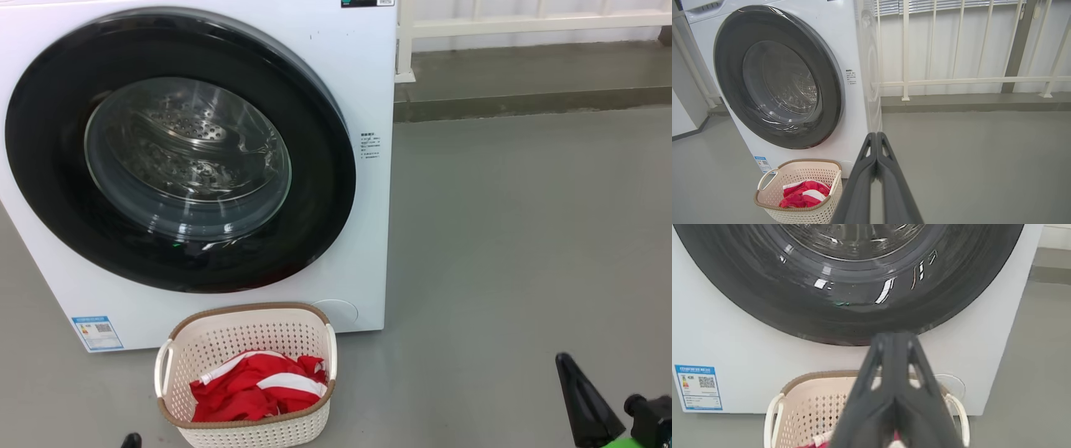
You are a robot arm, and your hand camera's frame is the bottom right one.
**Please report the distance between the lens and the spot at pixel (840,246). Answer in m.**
About 0.542 m.

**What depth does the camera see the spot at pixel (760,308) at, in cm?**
About 51.4 cm.

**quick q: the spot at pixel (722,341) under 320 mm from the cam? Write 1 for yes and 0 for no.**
0

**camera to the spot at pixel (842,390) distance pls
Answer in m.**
About 0.624 m.

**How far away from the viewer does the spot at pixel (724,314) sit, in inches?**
About 21.9 in.

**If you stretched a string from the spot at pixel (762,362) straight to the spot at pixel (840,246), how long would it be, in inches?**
About 9.1 in.

